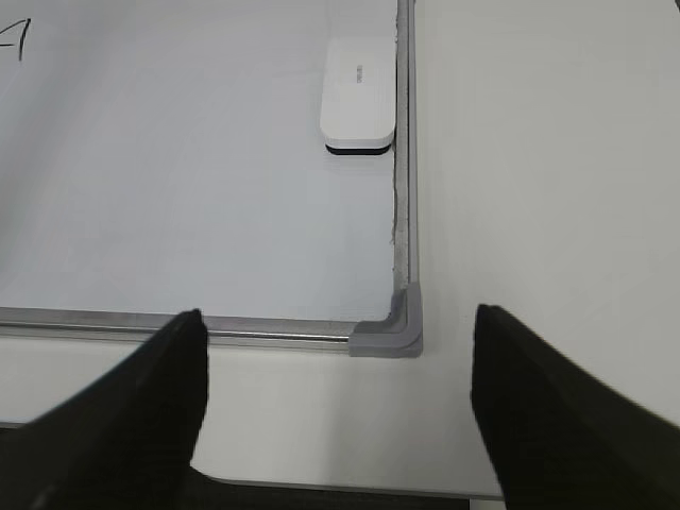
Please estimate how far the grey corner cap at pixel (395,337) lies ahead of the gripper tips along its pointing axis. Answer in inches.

6.2 in

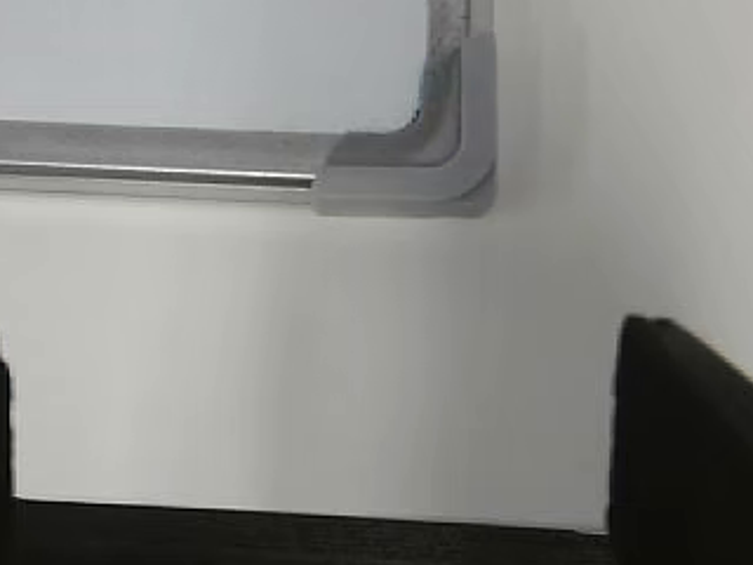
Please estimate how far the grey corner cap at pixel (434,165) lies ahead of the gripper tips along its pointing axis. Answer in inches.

6.1 in

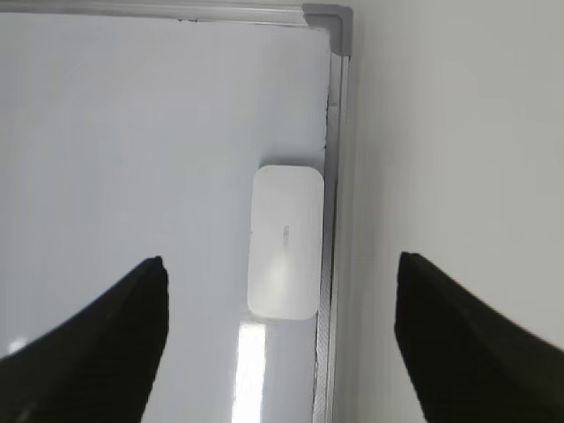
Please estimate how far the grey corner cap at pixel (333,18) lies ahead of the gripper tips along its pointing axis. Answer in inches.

13.0 in

